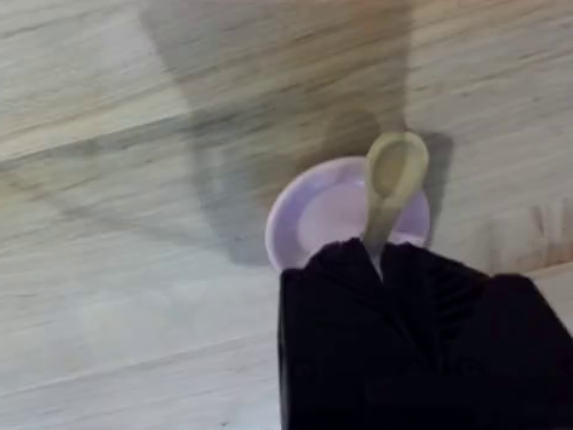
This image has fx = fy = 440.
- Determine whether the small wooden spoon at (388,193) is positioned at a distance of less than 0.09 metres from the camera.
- no
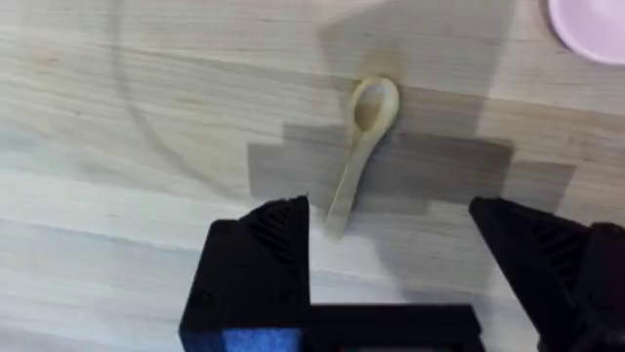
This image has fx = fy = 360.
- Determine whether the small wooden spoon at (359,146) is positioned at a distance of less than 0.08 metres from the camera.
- no
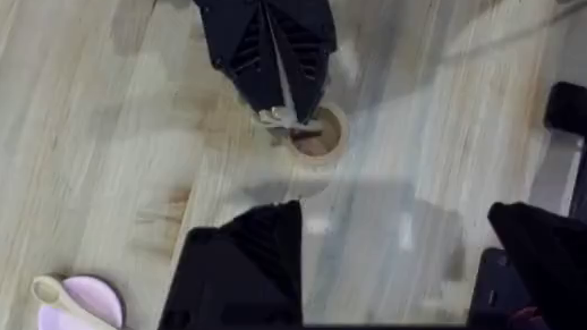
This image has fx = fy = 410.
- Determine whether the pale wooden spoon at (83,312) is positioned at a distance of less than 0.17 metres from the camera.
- no
